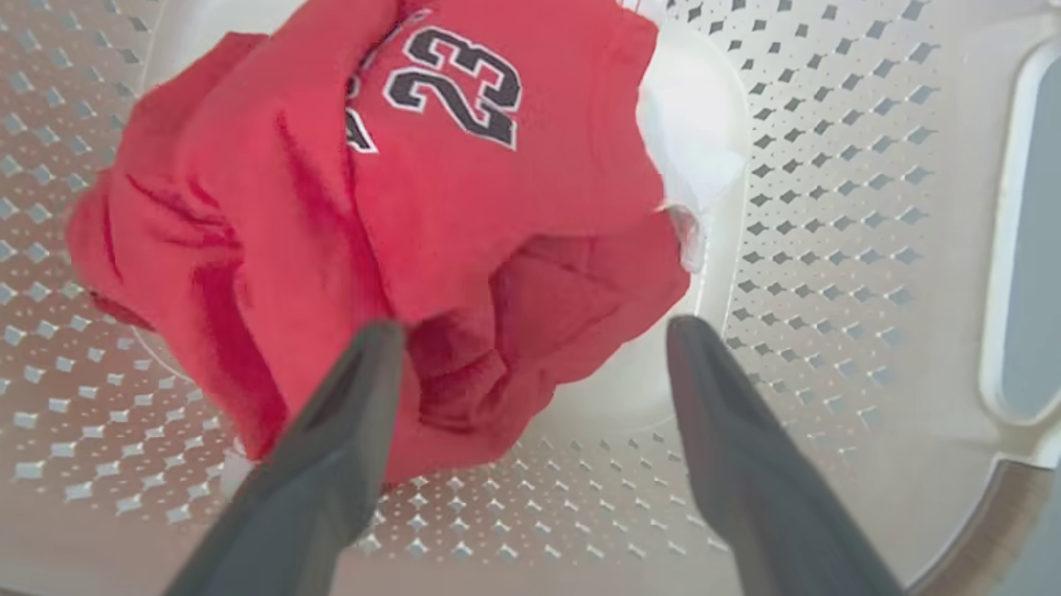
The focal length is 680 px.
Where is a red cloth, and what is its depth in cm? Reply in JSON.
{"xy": [283, 222], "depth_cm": 16.2}
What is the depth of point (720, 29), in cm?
27.1
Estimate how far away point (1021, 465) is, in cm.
16.8
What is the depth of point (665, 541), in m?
0.21
